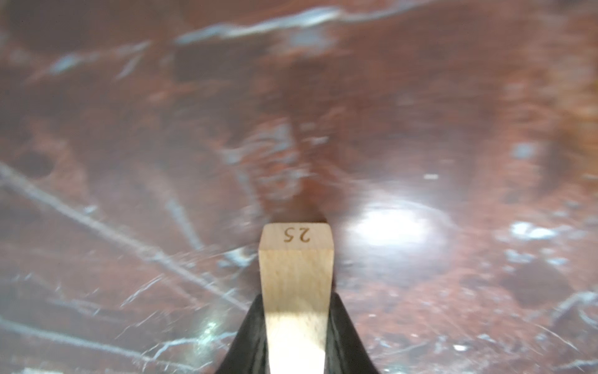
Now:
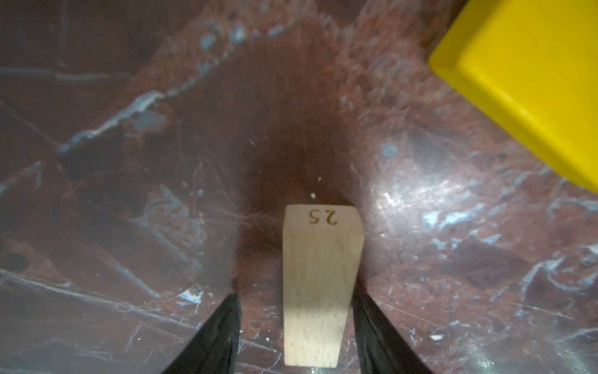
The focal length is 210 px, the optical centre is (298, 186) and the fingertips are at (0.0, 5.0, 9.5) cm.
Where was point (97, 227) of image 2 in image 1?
[172, 147]
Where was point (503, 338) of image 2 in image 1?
[514, 359]
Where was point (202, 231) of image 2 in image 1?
[297, 184]
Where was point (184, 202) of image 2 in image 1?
[297, 146]
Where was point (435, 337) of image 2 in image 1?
[458, 347]
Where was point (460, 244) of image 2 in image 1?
[529, 259]
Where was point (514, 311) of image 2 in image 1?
[537, 334]
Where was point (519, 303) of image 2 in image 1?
[544, 327]
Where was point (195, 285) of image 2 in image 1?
[252, 244]
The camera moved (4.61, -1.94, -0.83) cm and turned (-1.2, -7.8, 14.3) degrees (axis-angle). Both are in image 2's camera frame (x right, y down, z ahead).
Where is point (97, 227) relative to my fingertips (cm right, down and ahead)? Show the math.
Same point in image 1: (172, 147)
Lens distortion: small
With the camera's turn undone = (172, 147) rotated by (1.2, 7.8, -14.3) degrees = (202, 172)
Disparity in x = 202 - 97 = 105 px
Pixels from centre = 202 - 298 = -96 px
Depth = (focal length * move right - pixels from centre * move ahead) / disparity = (210 * 4.61 - (-96) * (-0.83)) / 105 = (968.1 - 79.68) / 105 = 888.42 / 105 = 8.5 cm
Right of the camera = (x - centre x) * depth / focal length = (97 - 298) * 8.5 / 210 = -8.1 cm
Down from the camera = (y - centre y) * depth / focal length = (227 - 186) * 8.5 / 210 = 1.7 cm
Offset = (right, down, depth) - fingertips = (-8.1, 1.7, 8.5) - (0.0, 5.0, 9.5) = (-8.1, -3.3, -1.0) cm
Would the fingertips close on that exact spot? no
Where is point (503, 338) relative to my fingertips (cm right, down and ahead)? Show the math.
Same point in image 1: (514, 359)
Lens distortion: small
With the camera's turn undone = (514, 359) rotated by (1.2, 7.8, -14.3) degrees = (624, 311)
Disparity in x = 624 - 503 = 121 px
Pixels from centre = 624 - 298 = 326 px
Depth = (focal length * move right - pixels from centre * move ahead) / disparity = (210 * 4.61 - 326 * (-0.83)) / 121 = (968.1 - (-270.58)) / 121 = 1238.68 / 121 = 10.2 cm
Right of the camera: about 10.1 cm
Down from the camera: about 7.0 cm
Offset = (right, down, depth) - fingertips = (10.1, 7.0, 10.2) - (0.0, 5.0, 9.5) = (10.1, 2.0, 0.7) cm
Would the fingertips close on that exact spot? no
